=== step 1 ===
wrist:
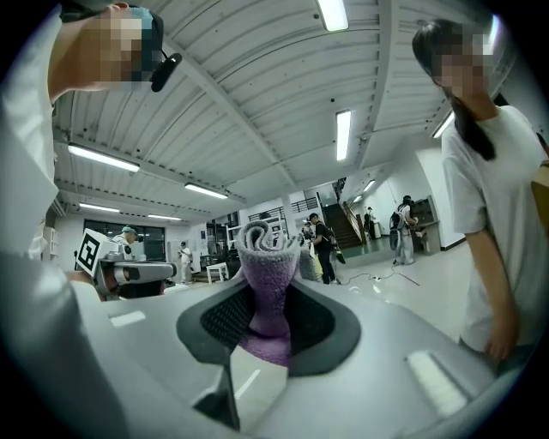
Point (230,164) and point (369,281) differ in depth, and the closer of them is point (369,281).
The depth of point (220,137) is 6 feet.
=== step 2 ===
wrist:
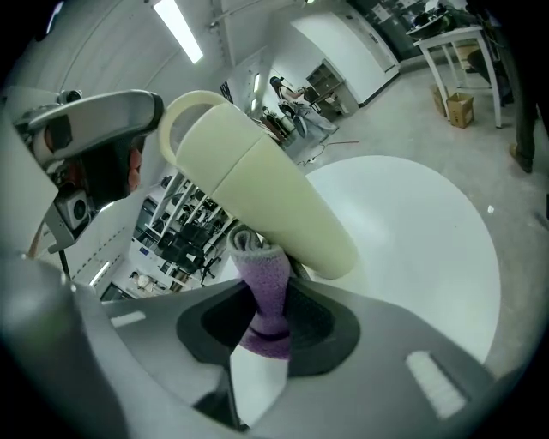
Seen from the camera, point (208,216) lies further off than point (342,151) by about 5 feet.
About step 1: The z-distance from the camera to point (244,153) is 8 feet.
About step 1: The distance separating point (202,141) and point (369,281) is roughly 13 feet.
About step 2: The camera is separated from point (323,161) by 6 feet.
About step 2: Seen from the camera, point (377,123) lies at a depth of 4 feet.
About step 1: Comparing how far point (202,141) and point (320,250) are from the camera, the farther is point (320,250).
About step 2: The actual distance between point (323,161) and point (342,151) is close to 1 foot.
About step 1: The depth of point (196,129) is 5 feet.
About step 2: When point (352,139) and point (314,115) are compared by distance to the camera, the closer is point (352,139).
